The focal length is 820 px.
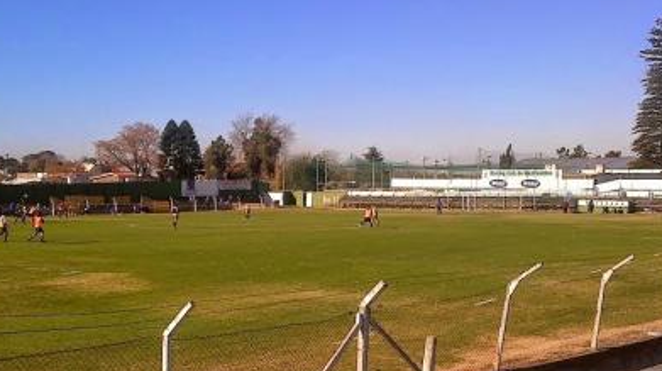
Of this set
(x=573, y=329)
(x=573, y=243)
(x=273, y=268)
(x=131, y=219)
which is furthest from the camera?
(x=131, y=219)

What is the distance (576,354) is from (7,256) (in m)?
24.7

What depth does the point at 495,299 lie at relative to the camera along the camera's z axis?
20270mm

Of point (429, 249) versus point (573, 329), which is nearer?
point (573, 329)

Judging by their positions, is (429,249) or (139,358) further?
(429,249)

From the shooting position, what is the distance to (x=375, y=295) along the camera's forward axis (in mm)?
8189

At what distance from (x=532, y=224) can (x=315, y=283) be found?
39904 millimetres

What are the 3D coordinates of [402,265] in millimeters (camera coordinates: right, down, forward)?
(2464, 2782, 28760)

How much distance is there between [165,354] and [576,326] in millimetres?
11232

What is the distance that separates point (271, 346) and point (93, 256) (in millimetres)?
19465

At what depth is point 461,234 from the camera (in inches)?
1842

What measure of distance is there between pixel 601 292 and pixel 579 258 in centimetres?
1932

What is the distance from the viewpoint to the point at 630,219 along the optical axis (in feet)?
227

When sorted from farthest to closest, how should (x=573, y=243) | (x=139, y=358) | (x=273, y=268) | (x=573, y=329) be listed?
(x=573, y=243) → (x=273, y=268) → (x=573, y=329) → (x=139, y=358)

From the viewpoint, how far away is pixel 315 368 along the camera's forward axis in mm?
12281

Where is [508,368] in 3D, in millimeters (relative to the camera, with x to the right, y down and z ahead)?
(2510, 2595, 11756)

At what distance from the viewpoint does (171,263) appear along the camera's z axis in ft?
94.7

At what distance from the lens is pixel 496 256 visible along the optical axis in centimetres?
3241

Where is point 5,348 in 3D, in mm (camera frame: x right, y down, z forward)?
(-5379, 2690, 13129)

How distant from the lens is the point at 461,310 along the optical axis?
1821 centimetres

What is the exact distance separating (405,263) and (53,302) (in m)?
13.7

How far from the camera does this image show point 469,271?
87.0ft

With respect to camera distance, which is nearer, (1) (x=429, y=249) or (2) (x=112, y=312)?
(2) (x=112, y=312)
